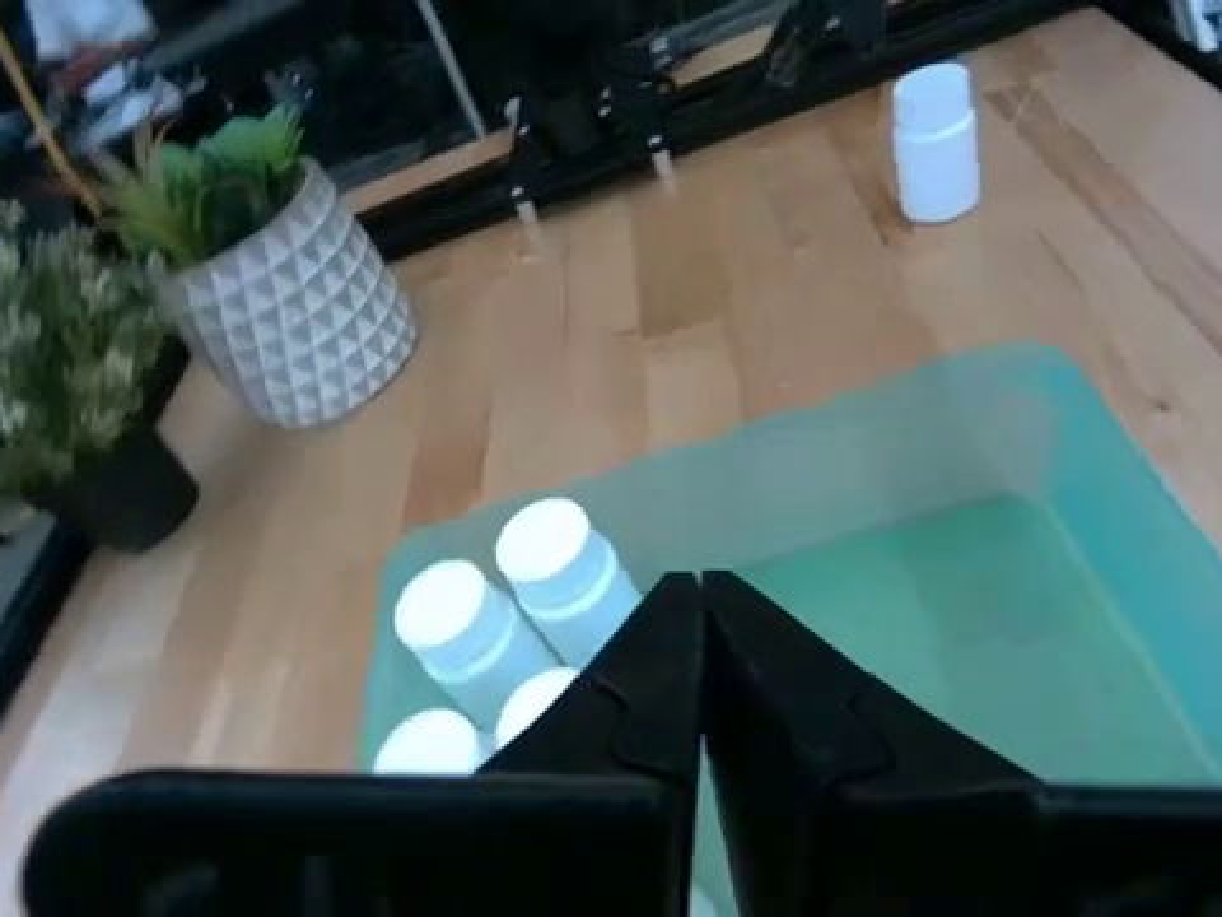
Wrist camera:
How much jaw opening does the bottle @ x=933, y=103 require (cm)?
Close to 4.2 cm.

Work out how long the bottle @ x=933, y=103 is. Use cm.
Somewhere around 8.0 cm.

